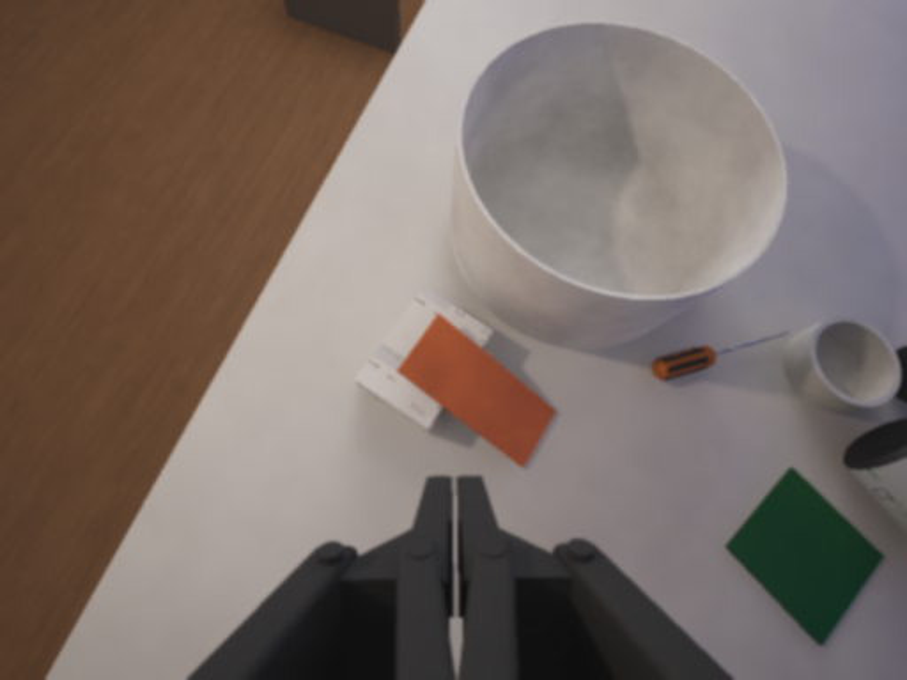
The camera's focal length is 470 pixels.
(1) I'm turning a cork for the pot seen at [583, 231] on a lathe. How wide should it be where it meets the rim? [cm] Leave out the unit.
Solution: 23.1
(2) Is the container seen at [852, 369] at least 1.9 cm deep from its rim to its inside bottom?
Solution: Yes
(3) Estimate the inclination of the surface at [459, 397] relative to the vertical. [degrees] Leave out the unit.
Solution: 68
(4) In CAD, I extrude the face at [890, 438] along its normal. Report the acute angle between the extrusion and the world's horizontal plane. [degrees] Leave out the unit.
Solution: 0
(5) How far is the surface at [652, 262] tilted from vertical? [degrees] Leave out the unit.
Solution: 90
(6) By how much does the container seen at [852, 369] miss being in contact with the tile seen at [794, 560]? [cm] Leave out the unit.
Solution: 6.1
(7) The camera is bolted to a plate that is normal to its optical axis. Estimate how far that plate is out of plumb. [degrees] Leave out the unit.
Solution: 71
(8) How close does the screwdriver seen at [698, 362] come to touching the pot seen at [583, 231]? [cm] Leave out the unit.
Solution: 2.3
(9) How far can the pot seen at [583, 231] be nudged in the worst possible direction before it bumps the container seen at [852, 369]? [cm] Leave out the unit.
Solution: 9.9
